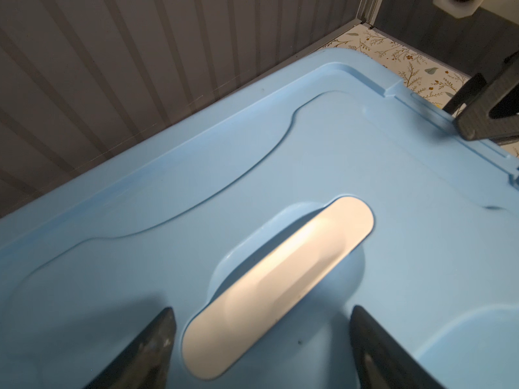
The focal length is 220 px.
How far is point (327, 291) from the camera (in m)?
0.105
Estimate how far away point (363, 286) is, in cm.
10.6
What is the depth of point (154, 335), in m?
0.077
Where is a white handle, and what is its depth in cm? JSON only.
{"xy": [232, 323], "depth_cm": 9.8}
